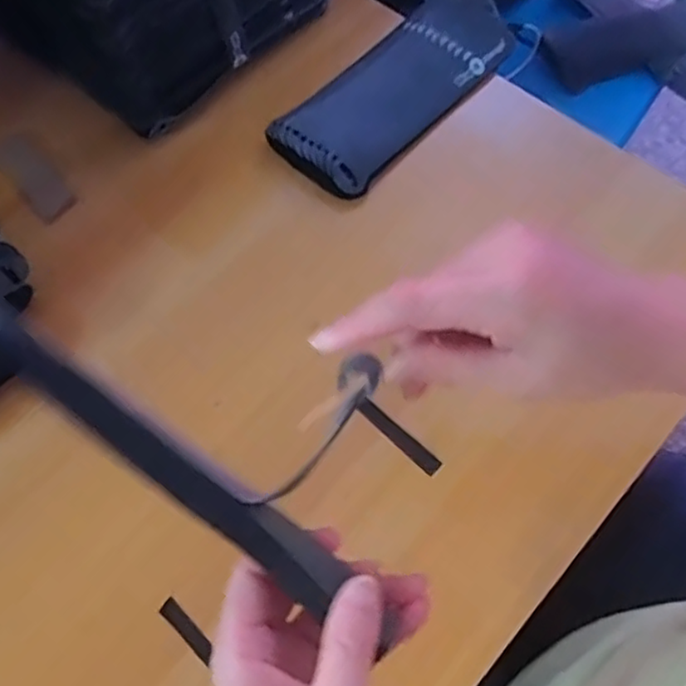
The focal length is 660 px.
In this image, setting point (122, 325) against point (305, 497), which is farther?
point (122, 325)

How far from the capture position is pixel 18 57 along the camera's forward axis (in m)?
0.57

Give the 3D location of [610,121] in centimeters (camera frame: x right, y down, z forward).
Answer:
(26.3, -21.8, 66.0)

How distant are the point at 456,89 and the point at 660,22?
1.090 feet

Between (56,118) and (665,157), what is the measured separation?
42.71 inches

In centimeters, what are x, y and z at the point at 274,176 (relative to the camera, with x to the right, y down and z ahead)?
(-5.2, -12.7, 49.9)

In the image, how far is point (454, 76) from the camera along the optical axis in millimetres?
530

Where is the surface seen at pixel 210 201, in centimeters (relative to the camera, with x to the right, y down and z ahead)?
(-9.9, -10.6, 48.8)

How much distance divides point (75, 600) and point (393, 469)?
0.22 meters

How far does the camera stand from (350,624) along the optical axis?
0.824ft

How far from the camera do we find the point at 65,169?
503 mm

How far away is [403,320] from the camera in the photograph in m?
0.25

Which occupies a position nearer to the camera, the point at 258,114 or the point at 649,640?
the point at 649,640

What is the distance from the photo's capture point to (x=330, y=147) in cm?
48.0

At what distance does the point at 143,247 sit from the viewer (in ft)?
1.58

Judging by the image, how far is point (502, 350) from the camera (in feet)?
0.85

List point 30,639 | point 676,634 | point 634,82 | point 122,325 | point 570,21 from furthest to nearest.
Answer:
point 570,21 → point 634,82 → point 122,325 → point 30,639 → point 676,634

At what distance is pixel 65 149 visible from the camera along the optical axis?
0.51 metres

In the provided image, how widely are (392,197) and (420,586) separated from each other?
294mm

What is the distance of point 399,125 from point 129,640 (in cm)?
41.0

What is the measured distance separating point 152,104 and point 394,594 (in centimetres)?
39.0

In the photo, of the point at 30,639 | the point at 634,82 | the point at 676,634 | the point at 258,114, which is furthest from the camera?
the point at 634,82

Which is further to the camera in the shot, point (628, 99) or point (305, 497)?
point (628, 99)
